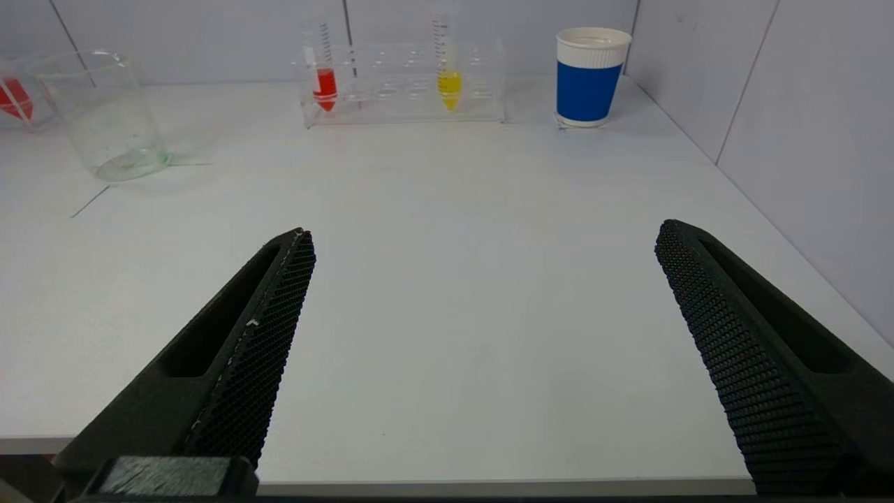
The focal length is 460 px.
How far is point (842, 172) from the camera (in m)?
0.294
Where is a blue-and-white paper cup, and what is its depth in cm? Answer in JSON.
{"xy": [591, 51], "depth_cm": 44.7}
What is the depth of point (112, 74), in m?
0.392
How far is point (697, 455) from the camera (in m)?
0.214
